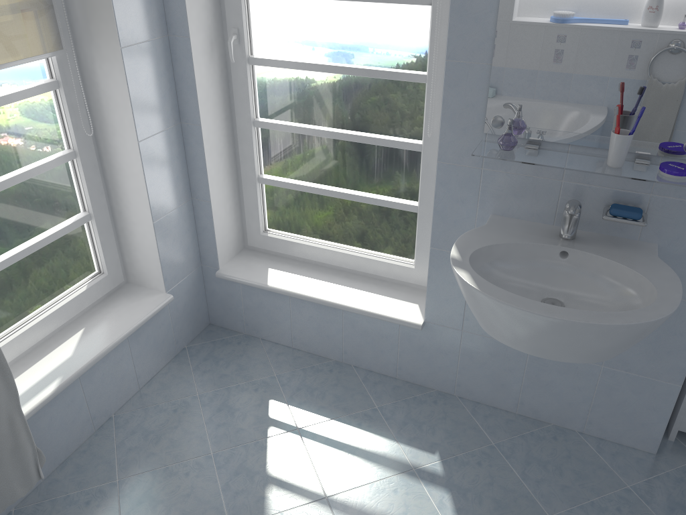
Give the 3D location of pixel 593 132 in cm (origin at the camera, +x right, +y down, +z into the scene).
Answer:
(74, -37, 175)

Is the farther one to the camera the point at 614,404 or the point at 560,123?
the point at 614,404

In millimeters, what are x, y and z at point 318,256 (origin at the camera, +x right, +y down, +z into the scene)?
(-110, -5, 2666)

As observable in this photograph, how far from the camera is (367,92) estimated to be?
2222mm

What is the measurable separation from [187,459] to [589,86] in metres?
1.83

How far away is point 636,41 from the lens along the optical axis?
1603mm

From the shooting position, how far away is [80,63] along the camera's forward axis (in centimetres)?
212

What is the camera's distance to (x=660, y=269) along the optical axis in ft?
5.60

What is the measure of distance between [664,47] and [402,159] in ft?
3.15

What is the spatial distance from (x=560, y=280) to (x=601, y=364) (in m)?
0.47

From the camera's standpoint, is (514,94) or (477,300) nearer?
(477,300)

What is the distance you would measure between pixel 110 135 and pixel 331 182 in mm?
871

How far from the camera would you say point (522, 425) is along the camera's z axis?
91.2 inches

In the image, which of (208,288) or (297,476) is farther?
(208,288)

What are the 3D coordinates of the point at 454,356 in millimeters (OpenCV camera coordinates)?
(444, 393, 2365)

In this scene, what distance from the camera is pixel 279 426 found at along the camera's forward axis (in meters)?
2.32

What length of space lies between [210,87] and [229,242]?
71 cm

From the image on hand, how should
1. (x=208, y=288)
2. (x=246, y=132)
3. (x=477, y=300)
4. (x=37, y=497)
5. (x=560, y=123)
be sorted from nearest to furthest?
(x=477, y=300)
(x=560, y=123)
(x=37, y=497)
(x=246, y=132)
(x=208, y=288)

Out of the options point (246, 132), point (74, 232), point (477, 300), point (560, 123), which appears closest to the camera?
point (477, 300)

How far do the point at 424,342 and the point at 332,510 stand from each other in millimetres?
742

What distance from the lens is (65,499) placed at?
6.68 feet

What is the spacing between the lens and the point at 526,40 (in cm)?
171

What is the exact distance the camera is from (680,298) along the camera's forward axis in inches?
62.1
